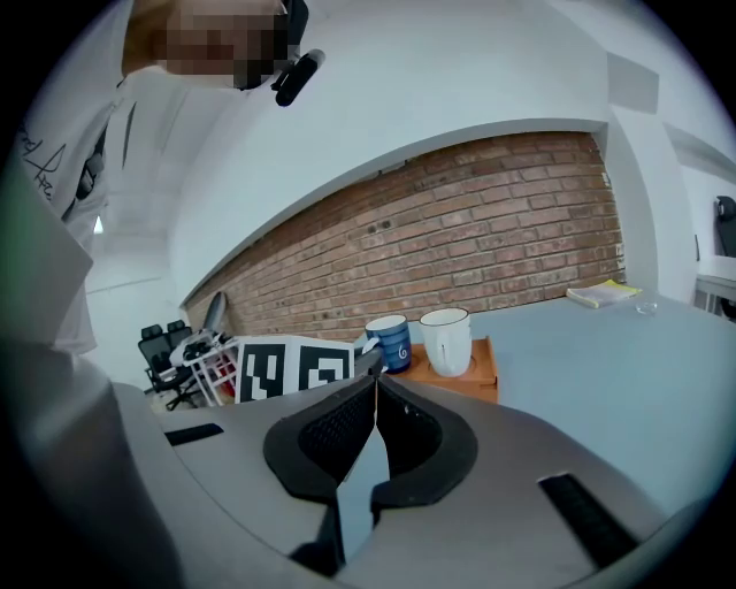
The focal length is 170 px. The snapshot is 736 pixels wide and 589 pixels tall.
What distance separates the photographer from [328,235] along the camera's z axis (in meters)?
0.83

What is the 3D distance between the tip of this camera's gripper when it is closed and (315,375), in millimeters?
37

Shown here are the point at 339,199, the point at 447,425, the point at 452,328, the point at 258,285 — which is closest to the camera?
the point at 447,425

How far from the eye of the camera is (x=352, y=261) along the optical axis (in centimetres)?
80.8

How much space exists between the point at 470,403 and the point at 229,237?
1492mm

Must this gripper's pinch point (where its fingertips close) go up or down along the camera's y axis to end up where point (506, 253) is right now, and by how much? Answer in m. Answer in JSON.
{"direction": "up", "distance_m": 0.207}

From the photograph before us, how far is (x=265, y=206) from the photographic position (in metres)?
0.79

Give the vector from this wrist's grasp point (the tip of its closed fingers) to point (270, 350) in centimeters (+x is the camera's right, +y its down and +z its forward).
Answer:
(-6.7, -1.3, 0.5)

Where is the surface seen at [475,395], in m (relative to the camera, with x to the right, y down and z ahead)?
(0.146, 0.146, 0.213)

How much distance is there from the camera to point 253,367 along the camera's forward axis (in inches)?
4.40

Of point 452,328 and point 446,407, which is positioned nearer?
point 446,407

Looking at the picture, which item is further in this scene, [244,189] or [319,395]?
[244,189]

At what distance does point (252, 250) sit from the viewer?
3.609 ft

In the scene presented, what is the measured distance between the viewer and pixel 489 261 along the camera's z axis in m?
0.58

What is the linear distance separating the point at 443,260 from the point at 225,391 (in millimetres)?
2789

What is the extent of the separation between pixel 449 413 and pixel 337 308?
2.833ft

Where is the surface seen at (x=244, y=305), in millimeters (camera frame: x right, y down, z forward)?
(-1116, 89, 1295)

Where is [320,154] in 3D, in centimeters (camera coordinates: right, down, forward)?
(-23.3, -60.1, 61.2)

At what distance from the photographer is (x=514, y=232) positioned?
1.723 feet

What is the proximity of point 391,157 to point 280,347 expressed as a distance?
2.327ft

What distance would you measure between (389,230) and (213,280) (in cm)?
199.7

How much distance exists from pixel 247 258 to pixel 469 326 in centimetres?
146.2

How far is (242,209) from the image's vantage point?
885mm

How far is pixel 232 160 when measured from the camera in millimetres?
869

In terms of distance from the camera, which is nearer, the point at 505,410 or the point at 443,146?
the point at 505,410

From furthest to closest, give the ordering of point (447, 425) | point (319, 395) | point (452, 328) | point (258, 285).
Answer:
1. point (258, 285)
2. point (452, 328)
3. point (319, 395)
4. point (447, 425)

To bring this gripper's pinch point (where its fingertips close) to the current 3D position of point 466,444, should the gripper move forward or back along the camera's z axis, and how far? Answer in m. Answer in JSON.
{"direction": "back", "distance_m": 0.062}
